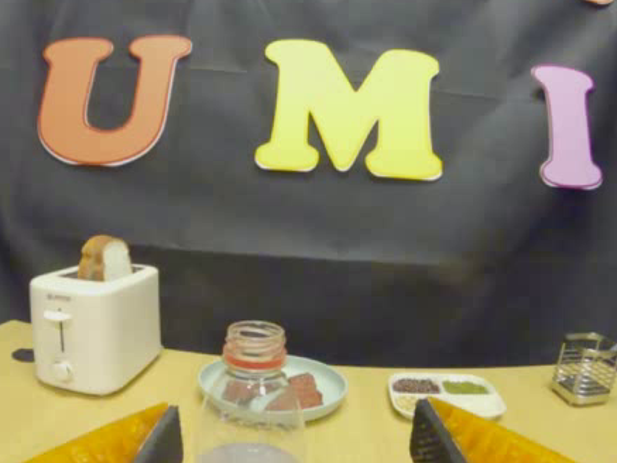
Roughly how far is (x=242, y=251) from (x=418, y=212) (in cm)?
32.2

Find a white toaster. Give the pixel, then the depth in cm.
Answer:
(95,325), 49.0 cm

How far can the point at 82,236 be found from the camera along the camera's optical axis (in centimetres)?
77.6

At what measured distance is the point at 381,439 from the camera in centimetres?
44.5

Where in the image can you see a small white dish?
(446, 394)

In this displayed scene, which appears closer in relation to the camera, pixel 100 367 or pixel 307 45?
pixel 100 367

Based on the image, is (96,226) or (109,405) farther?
(96,226)

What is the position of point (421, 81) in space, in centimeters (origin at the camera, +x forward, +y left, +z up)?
(83.2, -21.9, 33.2)

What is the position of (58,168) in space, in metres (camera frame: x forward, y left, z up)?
(0.781, 0.473, 0.138)

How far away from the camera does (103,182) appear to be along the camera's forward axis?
78.5 centimetres

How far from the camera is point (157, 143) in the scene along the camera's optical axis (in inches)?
31.35

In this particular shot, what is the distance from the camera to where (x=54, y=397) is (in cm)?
45.6

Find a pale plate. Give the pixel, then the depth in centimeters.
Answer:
(326, 384), 59.0 centimeters

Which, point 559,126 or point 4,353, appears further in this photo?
point 559,126

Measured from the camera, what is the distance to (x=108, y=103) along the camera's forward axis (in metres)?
0.79

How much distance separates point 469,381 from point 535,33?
0.83m

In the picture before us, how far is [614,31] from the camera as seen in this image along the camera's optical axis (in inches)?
33.32

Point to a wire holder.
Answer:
(586, 367)

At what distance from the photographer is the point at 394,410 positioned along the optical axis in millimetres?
528

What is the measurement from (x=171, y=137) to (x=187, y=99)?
88 mm

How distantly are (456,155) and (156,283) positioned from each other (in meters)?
0.59
